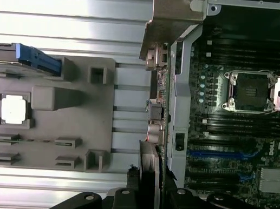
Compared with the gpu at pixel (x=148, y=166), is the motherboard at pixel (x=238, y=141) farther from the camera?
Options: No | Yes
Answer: Yes
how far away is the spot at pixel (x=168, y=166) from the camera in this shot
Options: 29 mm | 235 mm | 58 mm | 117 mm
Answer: 235 mm
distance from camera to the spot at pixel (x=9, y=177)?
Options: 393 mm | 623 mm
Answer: 393 mm
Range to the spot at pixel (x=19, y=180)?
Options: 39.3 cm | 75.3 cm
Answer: 39.3 cm
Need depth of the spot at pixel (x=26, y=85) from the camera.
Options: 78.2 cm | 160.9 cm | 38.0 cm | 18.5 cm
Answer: 38.0 cm
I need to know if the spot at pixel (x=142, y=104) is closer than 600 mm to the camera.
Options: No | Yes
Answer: Yes
